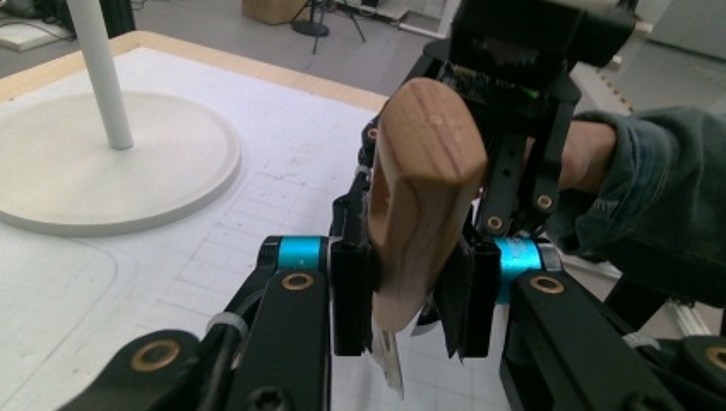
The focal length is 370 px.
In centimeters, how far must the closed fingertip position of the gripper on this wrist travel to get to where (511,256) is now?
3.8

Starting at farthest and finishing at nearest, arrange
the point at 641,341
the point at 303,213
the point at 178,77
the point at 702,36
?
the point at 702,36 → the point at 178,77 → the point at 303,213 → the point at 641,341

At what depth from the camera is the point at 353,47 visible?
2.664 m

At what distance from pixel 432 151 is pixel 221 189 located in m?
0.296

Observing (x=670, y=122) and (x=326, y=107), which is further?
(x=326, y=107)

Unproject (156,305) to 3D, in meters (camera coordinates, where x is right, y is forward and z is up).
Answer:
(-0.133, 0.239, -0.066)

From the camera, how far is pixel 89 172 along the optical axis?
30.0cm

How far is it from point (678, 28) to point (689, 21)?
0.243 ft

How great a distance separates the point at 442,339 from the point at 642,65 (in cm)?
391.0

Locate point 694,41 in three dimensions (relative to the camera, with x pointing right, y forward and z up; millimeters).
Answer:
(2972, 3292, 1444)

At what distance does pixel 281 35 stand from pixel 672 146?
8.733 ft

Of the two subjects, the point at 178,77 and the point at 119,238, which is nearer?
the point at 119,238

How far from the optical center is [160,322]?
23.1cm

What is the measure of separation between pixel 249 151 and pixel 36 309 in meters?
0.215

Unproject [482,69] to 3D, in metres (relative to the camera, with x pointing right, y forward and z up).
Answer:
(0.051, 0.157, 0.057)

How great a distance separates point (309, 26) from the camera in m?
2.678

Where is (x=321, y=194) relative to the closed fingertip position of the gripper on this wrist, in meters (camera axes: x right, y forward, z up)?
(-0.049, 0.244, 0.016)

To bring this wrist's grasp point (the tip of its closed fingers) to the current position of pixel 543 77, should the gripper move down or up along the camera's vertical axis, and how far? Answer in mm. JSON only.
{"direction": "up", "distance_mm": 58}

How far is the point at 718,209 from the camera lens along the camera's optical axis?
24.8cm

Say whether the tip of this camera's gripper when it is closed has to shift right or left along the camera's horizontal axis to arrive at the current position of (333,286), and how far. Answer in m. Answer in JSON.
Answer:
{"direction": "left", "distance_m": 0.017}

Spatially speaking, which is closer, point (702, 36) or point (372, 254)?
point (372, 254)

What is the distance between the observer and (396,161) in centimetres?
6.5

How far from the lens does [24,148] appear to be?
0.303 m

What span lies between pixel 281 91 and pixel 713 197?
45.0 cm

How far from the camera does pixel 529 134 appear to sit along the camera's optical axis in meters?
0.158

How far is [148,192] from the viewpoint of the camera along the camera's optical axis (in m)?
0.296

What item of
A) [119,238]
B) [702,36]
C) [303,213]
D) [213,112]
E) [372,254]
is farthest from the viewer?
[702,36]
